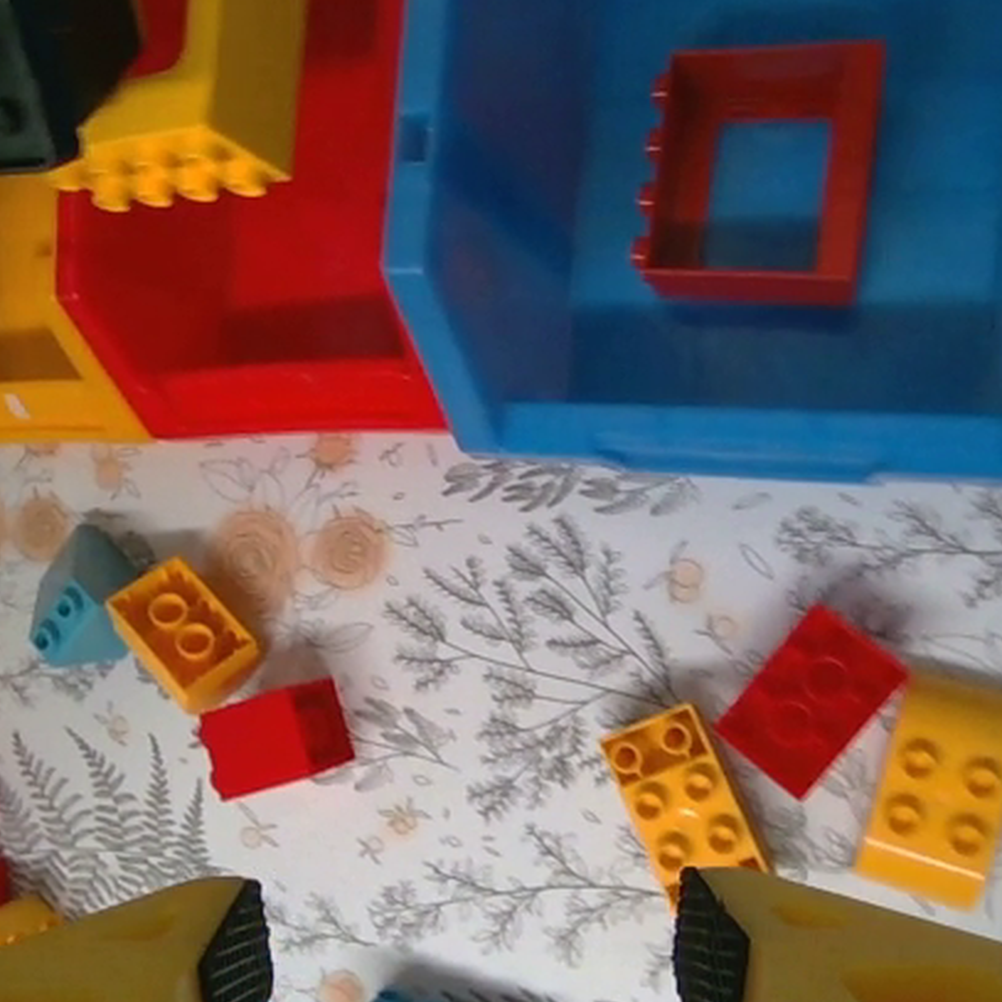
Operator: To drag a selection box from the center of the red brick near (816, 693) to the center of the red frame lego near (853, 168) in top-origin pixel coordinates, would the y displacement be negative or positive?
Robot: negative
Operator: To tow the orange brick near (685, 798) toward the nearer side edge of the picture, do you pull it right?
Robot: yes
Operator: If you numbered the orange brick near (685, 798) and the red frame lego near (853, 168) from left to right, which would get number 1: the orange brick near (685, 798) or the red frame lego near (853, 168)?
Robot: the orange brick
